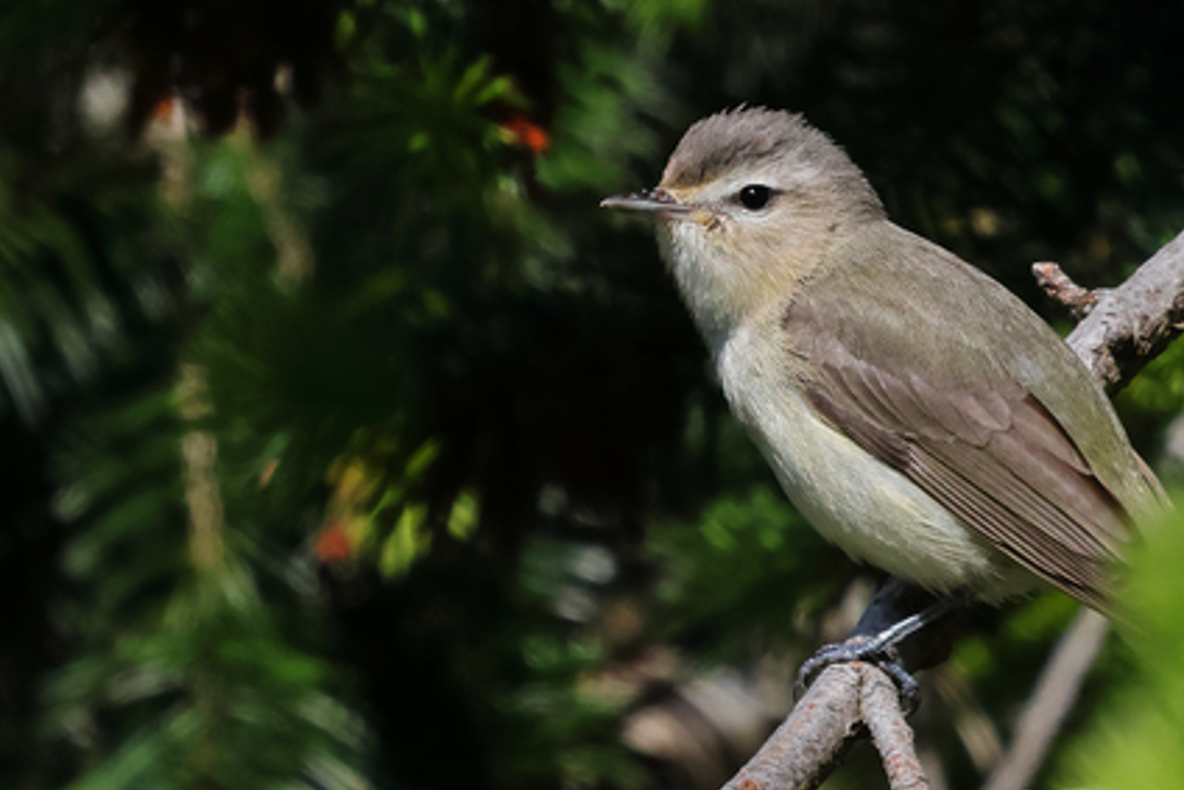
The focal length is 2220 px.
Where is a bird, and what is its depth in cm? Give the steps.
Position in the image: (892, 375)
Opposite edges: (674, 152), (1110, 609)
Size in pixels = √((1110 - 674)² + (609 - 152)²) = 632 px
Real size ≈ 10.6 cm
Distance = focal length · real size / size in pixels = 2220 · 10.6 / 632 = 37.2 cm
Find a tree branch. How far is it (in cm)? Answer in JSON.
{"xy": [1107, 355], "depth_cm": 34.7}
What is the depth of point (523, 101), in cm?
35.7
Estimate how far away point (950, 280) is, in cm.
37.8
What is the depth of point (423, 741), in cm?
41.0
